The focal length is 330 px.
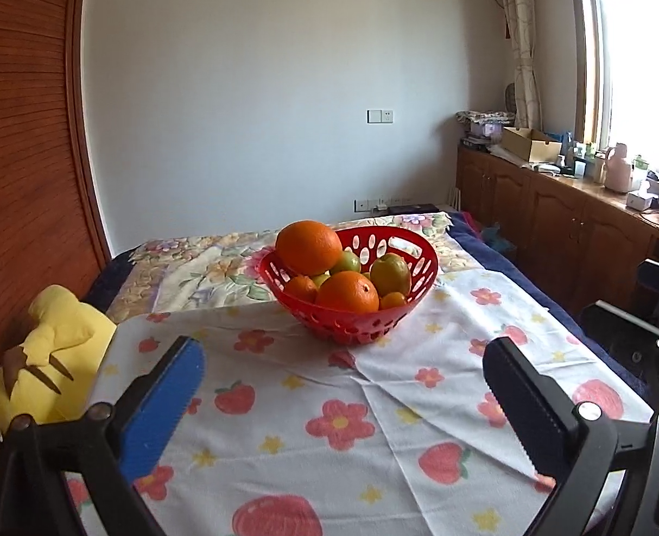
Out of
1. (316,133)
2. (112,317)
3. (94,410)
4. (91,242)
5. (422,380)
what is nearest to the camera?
(94,410)

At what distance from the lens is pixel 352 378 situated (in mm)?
385

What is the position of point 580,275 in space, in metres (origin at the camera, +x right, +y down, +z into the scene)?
(1.161, 0.056, 1.231)

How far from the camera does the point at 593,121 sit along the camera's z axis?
4.422ft

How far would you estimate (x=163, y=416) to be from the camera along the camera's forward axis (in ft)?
0.276

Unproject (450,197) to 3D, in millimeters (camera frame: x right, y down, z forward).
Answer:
(887, -506, 2292)

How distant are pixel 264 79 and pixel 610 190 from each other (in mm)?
2006

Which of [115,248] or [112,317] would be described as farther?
[115,248]

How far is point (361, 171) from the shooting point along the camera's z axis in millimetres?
2133

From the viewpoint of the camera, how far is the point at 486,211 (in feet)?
6.378

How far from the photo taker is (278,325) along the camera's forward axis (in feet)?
1.583

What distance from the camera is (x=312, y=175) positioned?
2094mm

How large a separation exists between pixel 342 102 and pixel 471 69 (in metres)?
0.977

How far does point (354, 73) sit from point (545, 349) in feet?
6.374

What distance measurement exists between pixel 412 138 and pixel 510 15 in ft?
3.715

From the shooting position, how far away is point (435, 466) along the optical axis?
0.884 feet

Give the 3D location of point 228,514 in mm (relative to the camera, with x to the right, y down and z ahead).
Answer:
(-93, 222, 229)

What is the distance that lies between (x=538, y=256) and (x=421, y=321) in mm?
1437

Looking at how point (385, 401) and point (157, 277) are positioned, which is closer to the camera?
point (385, 401)

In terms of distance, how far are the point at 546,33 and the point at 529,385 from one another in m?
2.343

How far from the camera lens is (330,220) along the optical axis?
226.7 cm

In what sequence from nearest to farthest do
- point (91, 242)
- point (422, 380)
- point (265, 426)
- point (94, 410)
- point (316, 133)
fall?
point (94, 410)
point (265, 426)
point (422, 380)
point (91, 242)
point (316, 133)

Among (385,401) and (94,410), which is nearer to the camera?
(94,410)
